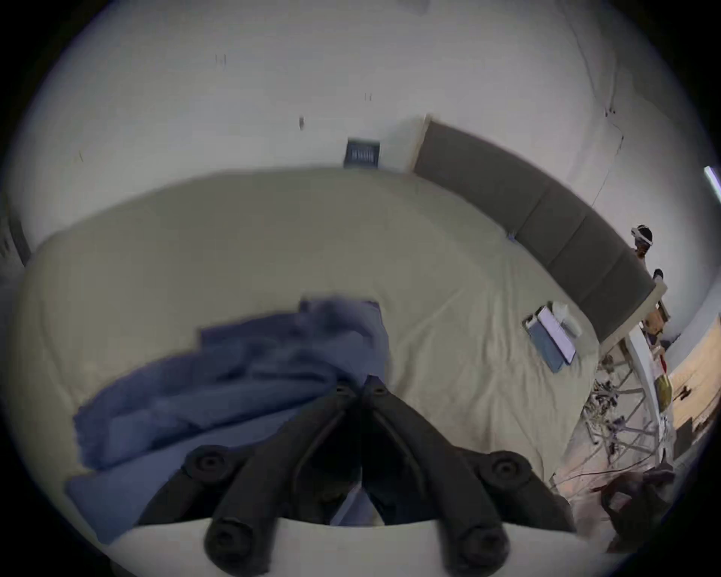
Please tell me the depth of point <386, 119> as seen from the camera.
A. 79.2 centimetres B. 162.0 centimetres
A
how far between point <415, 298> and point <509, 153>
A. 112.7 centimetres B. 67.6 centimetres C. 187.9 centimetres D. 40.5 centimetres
B
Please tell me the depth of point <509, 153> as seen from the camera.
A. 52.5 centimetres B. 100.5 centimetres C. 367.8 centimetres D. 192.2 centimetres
A
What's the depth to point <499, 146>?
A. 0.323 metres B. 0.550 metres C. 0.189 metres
B
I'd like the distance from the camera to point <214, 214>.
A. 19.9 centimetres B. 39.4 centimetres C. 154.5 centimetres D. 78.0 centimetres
B
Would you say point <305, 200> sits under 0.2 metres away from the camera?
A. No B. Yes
A
